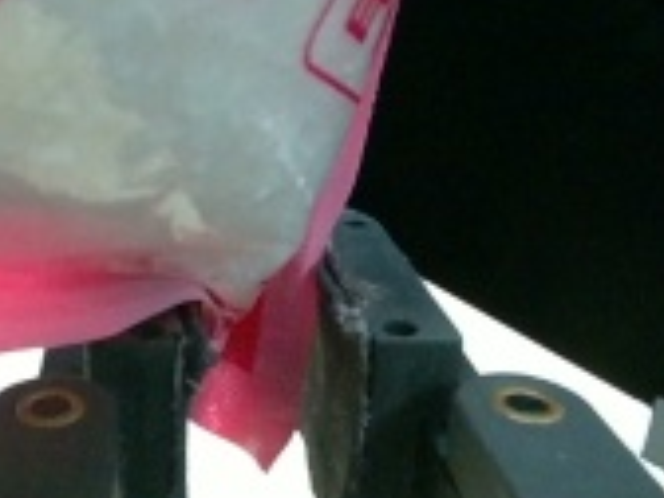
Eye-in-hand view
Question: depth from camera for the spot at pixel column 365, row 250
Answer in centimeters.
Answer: around 9.8 cm

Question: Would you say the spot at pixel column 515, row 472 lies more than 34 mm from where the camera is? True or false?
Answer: true

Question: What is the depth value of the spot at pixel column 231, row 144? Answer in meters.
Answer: around 0.066 m

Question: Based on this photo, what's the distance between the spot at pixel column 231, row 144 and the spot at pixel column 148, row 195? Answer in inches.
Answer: around 0.3 in

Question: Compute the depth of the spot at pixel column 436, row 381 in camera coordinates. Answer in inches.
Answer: around 3.2 in

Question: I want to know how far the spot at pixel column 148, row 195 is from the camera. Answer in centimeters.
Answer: around 6.3 cm

